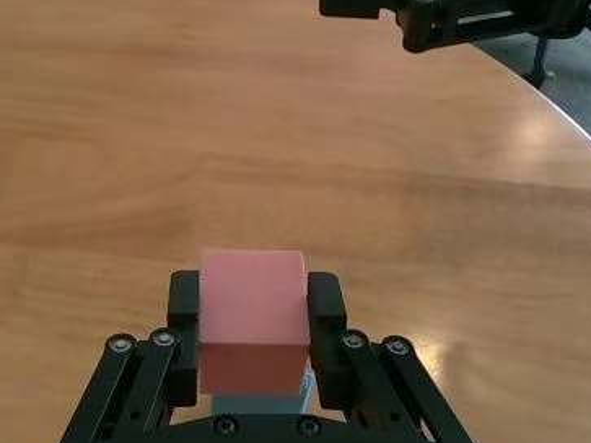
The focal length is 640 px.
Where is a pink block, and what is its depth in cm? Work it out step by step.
Location: (251, 289)
Edge pixels: (253, 251), (253, 393)
Span in the image = 393 - 251 = 142 px
Real span ≈ 4.0 cm
Distance from the camera = focal length · real span / span in the image = 640 · 4.0 / 142 = 18.0 cm
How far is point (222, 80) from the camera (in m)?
0.405
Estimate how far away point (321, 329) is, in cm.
15.6
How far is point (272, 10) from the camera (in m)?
0.468
